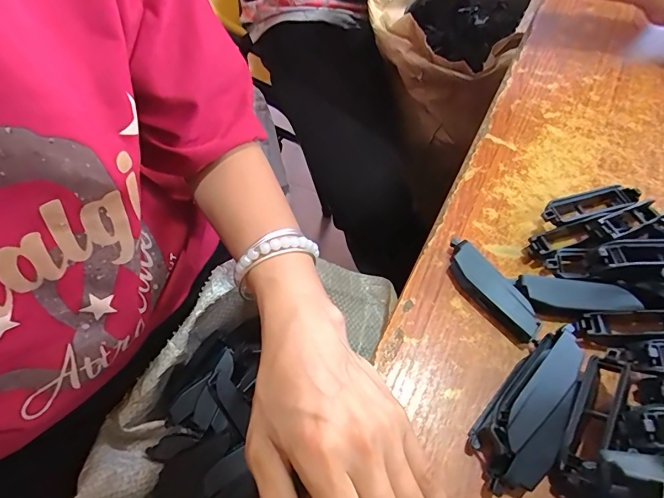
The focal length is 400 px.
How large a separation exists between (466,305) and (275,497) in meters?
0.16

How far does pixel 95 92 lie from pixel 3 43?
0.144 feet

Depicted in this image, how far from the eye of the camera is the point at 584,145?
0.32 metres

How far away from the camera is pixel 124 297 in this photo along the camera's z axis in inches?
10.71

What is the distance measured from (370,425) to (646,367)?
0.16 m

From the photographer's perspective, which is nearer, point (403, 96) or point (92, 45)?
point (92, 45)

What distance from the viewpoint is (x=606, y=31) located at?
396mm

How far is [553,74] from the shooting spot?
36.0cm

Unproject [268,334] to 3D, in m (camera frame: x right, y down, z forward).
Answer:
(-0.037, 0.050, 0.235)

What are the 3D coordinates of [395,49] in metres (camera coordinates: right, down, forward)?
(0.077, -0.240, 0.486)

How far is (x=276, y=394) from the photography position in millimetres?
205

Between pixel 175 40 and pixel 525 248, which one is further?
pixel 525 248

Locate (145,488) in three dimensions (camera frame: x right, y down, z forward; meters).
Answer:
(-0.152, 0.196, 0.329)

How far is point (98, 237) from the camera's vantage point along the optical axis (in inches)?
9.65

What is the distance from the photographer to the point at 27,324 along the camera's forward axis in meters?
0.24

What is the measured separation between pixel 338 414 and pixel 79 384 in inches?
7.90

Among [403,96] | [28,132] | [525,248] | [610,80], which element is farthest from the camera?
[403,96]

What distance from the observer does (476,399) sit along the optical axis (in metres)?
0.23

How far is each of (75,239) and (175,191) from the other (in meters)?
0.14

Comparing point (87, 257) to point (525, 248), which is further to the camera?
point (525, 248)

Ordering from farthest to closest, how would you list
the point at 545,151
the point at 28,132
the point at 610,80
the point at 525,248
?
the point at 610,80, the point at 545,151, the point at 525,248, the point at 28,132

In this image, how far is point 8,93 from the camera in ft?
0.57

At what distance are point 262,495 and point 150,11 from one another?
10.52 inches
